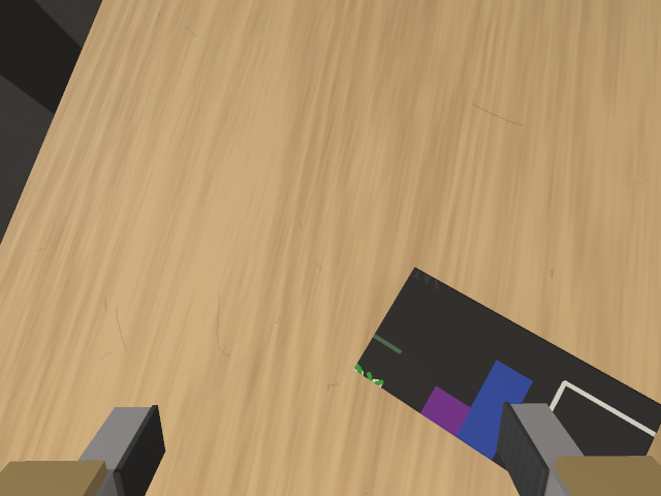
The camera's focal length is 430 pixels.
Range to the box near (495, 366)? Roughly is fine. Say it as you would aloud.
One hundred fifty-eight millimetres
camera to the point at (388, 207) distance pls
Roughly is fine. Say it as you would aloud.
Two hundred forty-six millimetres
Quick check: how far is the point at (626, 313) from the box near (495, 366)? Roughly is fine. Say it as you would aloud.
One hundred three millimetres
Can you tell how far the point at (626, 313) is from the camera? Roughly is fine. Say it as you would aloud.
Two hundred twelve millimetres
